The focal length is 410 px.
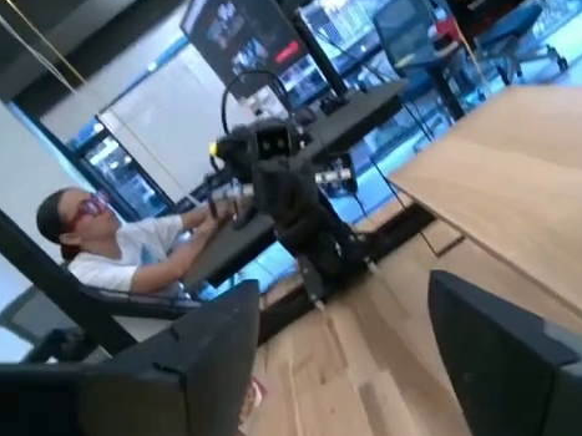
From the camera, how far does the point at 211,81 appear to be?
2966 mm

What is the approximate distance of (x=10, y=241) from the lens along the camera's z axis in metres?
0.605

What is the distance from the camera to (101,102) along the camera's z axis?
2976mm

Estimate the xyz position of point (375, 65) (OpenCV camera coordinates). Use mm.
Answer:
(676, -1213, 3184)

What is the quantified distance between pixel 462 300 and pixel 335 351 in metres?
0.504

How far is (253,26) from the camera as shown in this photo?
1.137 metres

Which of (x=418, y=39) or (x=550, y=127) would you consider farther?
(x=418, y=39)

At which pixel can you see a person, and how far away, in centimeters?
(112, 243), 133.4 centimeters

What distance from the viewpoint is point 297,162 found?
19.18 inches

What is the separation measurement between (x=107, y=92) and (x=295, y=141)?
2.882 meters

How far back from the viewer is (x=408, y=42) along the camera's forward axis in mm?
3030

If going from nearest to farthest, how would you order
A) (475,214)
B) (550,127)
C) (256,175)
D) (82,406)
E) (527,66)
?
(82,406) → (475,214) → (550,127) → (256,175) → (527,66)

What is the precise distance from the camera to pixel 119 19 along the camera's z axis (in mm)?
2813

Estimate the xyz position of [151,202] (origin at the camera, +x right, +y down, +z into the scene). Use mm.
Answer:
(-1102, -123, 3235)

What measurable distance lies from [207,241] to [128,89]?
217.0cm

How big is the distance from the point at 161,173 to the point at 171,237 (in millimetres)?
1700

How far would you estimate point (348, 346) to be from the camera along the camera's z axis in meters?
0.547

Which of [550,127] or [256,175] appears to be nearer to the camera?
[550,127]
